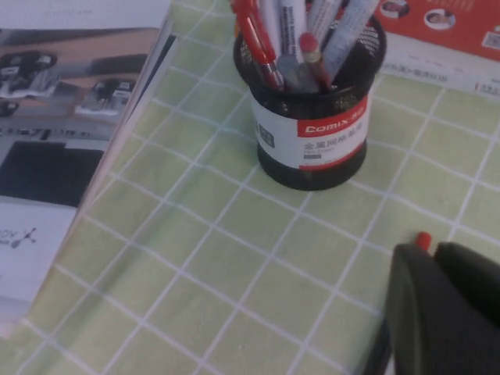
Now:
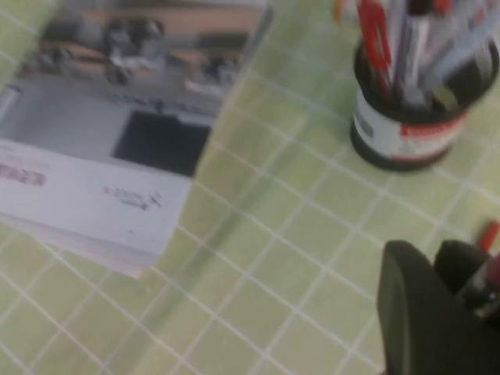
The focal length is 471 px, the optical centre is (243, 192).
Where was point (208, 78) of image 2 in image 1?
[102, 103]
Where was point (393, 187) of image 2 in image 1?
[309, 206]
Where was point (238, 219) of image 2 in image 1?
[135, 255]
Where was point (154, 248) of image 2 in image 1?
[23, 295]
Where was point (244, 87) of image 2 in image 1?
[146, 114]
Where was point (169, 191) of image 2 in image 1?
[46, 226]
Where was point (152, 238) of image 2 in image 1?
[22, 283]
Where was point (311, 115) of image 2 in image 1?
[219, 137]
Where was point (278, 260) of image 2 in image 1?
[180, 299]
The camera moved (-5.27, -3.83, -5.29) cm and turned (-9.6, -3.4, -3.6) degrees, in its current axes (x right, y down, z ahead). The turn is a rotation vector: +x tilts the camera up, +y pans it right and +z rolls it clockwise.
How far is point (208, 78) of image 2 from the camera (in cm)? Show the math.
In image 1: (102, 103)
Lens distortion: small
With the camera's turn undone = (102, 103) rotated by (9.6, 3.4, 3.6) degrees = (134, 12)
Shift in x = 134 - 208 = -74 px
Pixels from centre = 134 - 243 = -109 px
Depth = (focal length × move right - pixels from centre × move ahead) / shift = (471 × (-5.27) - (-109) × (-5.29)) / (-74) = (-2482.17 - 576.61) / (-74) = -3058.78 / (-74) = 41.3 cm
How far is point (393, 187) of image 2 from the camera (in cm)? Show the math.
In image 1: (309, 206)
Lens distortion: small
With the camera's turn undone = (309, 206) rotated by (9.6, 3.4, 3.6) degrees = (340, 132)
Shift in y = 132 - 187 = -55 px
Pixels from centre = 132 - 192 = -60 px
Depth = (focal length × move down - pixels from centre × move ahead) / shift = (471 × (-3.83) - (-60) × (-5.29)) / (-55) = (-1803.93 - 317.4) / (-55) = -2121.33 / (-55) = 38.6 cm
